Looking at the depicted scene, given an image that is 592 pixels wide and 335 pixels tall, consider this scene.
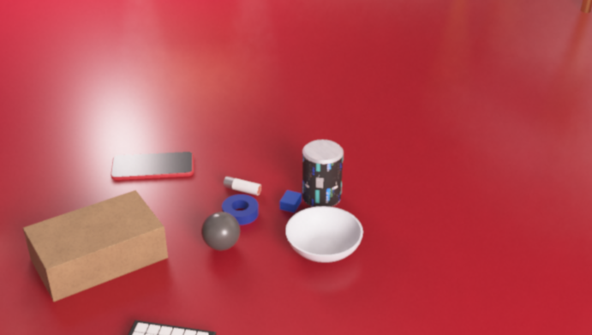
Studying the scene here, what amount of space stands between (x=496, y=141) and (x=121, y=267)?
821mm

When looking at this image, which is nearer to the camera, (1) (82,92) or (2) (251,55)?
(1) (82,92)

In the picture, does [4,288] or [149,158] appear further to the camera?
[149,158]

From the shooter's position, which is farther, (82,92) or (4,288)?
(82,92)

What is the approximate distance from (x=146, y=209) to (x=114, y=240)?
90mm

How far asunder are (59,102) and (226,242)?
0.653 m

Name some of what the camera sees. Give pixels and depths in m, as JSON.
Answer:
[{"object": "bowl", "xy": [324, 233], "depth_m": 1.443}, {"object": "block", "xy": [290, 201], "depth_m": 1.492}, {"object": "can", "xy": [322, 173], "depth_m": 1.455}]

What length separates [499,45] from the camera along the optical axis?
2052 millimetres

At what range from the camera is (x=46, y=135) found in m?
1.700

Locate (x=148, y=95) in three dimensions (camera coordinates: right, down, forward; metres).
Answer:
(-0.332, -0.162, 1.837)

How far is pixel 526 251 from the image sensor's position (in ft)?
4.634

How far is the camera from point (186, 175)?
1584mm

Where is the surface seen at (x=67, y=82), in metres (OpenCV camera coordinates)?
(-0.527, -0.195, 1.881)

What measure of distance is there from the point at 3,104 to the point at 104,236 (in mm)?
625

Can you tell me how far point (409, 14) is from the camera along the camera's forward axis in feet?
7.217

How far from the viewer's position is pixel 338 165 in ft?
4.795

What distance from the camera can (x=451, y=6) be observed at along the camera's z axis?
7.360 feet

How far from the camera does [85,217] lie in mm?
1374
